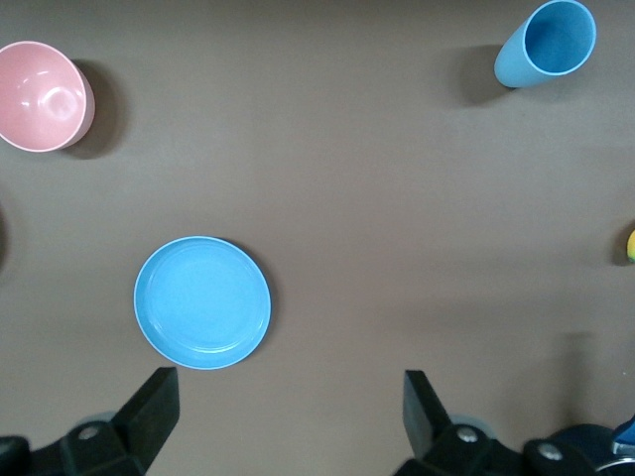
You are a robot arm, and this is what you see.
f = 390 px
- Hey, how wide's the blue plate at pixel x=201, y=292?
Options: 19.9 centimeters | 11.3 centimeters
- 19.9 centimeters
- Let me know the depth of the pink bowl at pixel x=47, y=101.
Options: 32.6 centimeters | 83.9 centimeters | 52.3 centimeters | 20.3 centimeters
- 52.3 centimeters
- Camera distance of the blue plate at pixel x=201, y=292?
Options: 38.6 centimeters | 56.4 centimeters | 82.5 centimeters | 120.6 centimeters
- 56.4 centimeters
